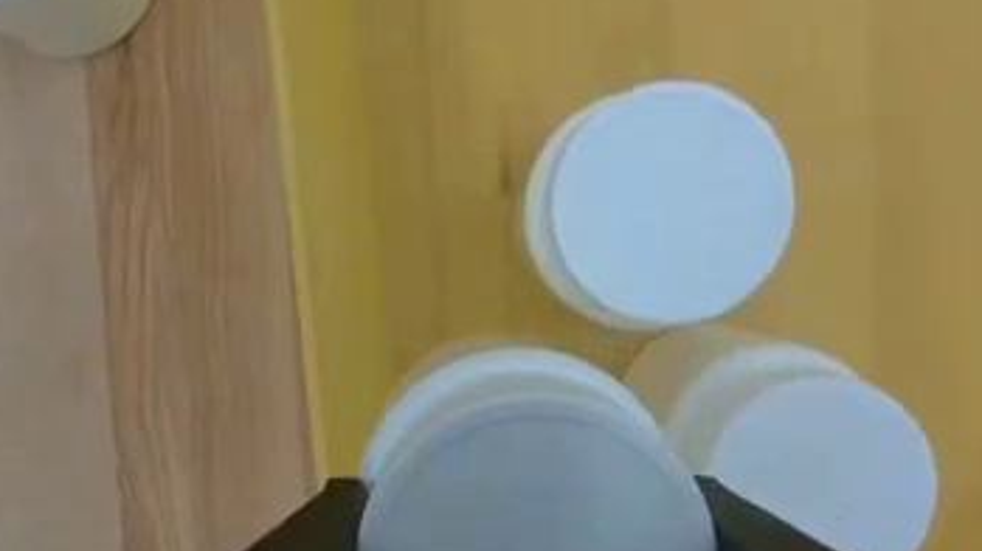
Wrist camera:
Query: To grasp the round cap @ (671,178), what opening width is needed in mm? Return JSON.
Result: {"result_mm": 35}
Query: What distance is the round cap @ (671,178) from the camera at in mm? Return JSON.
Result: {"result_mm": 133}
